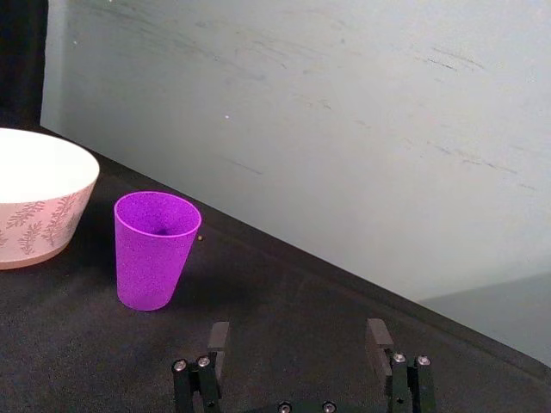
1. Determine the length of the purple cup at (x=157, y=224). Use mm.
About 95 mm.
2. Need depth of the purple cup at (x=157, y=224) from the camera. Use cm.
About 29.2 cm.
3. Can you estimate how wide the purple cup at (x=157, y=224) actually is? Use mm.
About 52 mm.
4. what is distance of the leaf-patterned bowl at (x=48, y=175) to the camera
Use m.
About 0.329 m.
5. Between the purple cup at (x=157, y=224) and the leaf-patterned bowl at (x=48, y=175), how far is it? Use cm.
About 13.4 cm.
